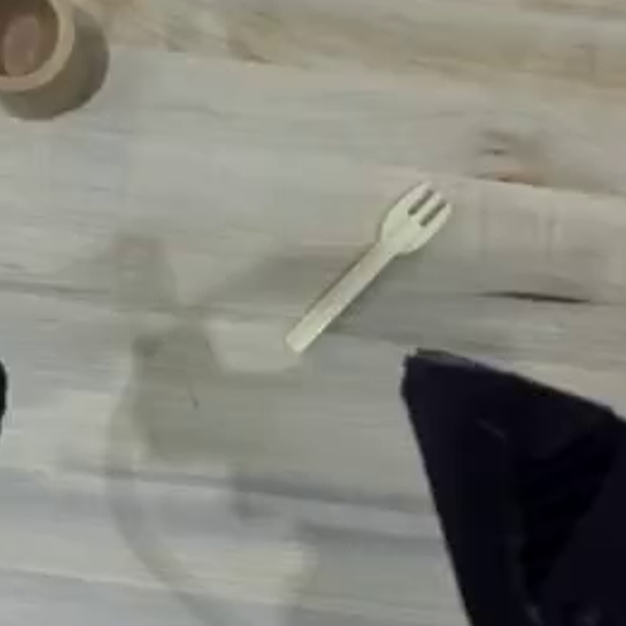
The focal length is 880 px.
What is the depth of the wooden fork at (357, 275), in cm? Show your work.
Actual size ≈ 11.0 cm
Edges: (289, 344), (438, 195)
Apparent size = √((438 − 289)² + (344 − 195)²) = 211 px
Distance = focal length × actual size ÷ apparent size = 880 × 11.0 ÷ 211 = 45.9 cm
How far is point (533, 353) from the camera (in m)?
0.46
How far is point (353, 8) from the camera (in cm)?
46.0
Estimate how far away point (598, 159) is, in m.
0.46
